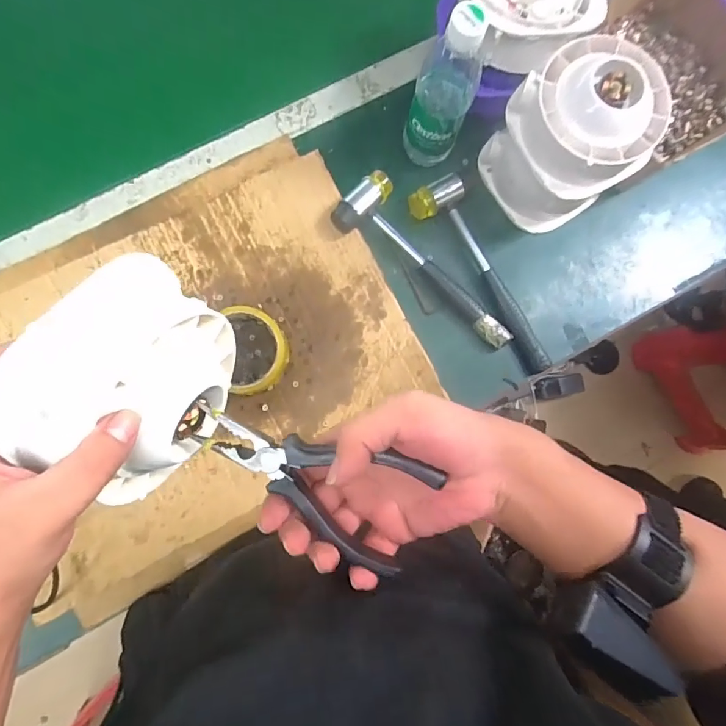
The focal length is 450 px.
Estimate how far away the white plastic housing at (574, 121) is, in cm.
48.3
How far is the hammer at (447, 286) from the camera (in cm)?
53.2
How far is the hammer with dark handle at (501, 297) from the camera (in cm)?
54.0
